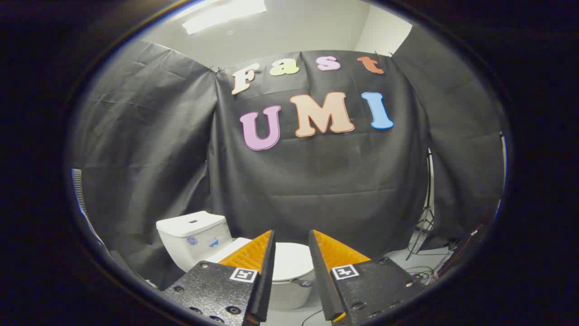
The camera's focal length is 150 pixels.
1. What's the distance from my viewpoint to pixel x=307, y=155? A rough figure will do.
792 mm
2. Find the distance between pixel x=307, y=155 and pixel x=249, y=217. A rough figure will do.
551 mm
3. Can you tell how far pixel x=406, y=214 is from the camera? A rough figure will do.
667 mm
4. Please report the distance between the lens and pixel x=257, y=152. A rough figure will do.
869 mm
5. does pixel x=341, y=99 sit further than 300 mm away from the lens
yes
